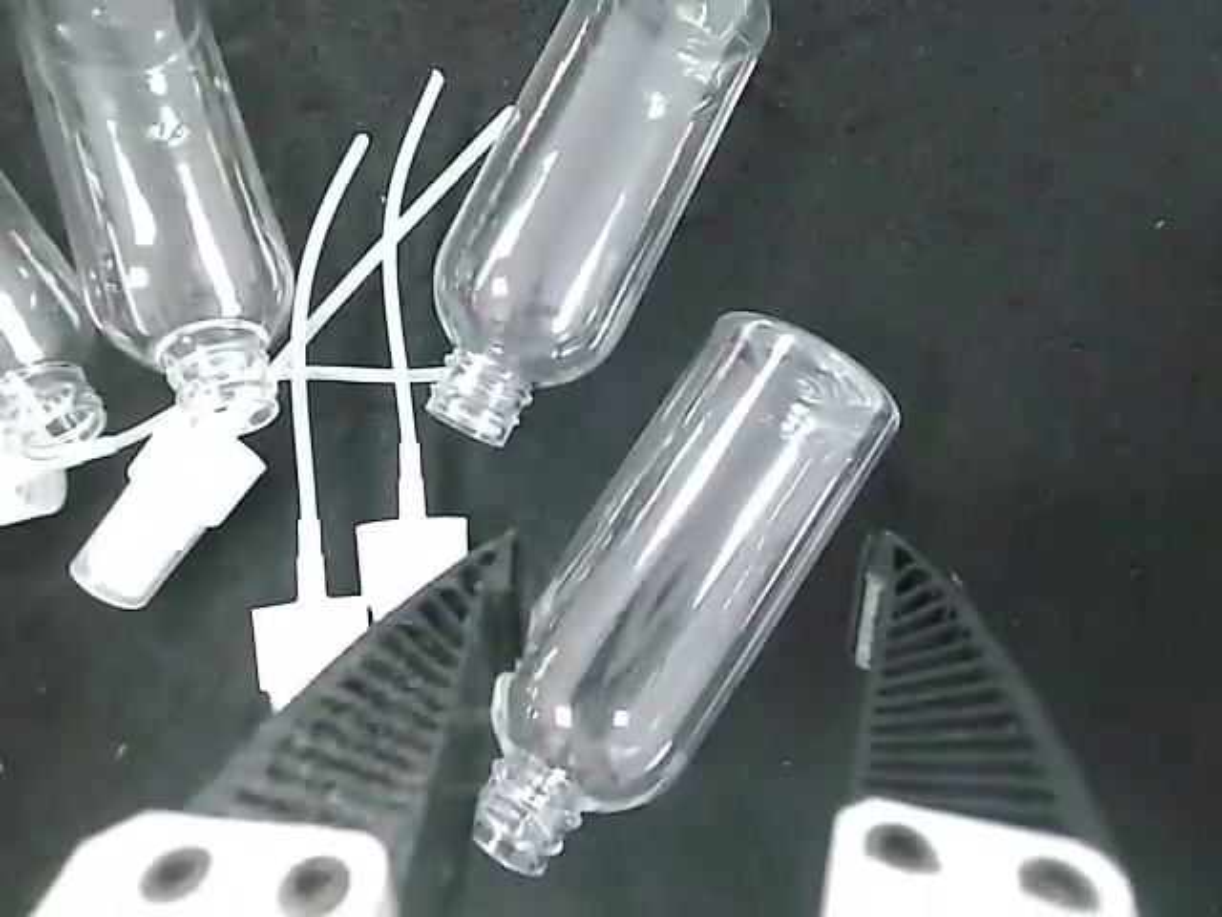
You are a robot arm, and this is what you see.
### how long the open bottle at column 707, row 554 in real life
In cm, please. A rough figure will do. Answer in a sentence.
Based on the photo, the length of the open bottle at column 707, row 554 is estimated at 11 cm.

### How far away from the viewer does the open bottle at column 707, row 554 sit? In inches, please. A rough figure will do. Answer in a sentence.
From the lens, the open bottle at column 707, row 554 is about 6 in away.

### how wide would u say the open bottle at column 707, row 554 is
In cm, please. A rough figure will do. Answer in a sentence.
The open bottle at column 707, row 554 measures 4 cm across.

